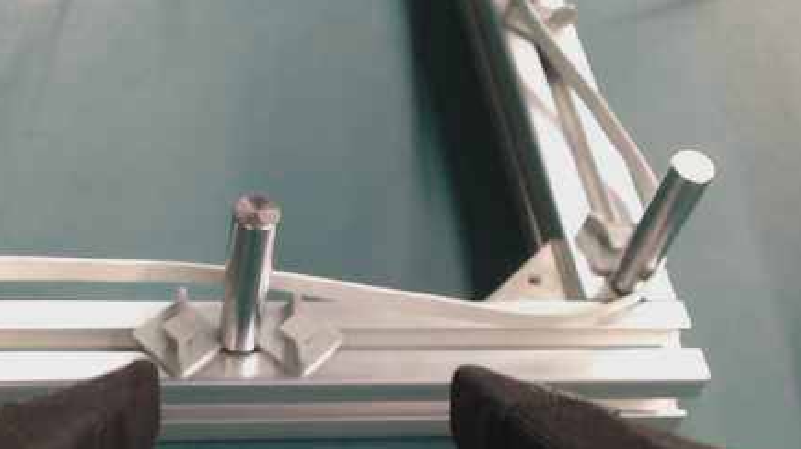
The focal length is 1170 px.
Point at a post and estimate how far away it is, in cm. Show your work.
Position in the image: (256, 218)
Endpoints: (225, 271), (269, 276)
Span in the image = √((269 − 225)² + (276 − 271)²) = 44 px
Physical span ≈ 1.2 cm
Depth = focal length × physical span / span in the image = 1170 × 1.2 / 44 = 31.9 cm
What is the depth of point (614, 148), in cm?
40.9
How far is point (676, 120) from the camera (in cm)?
46.6
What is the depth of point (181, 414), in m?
0.334
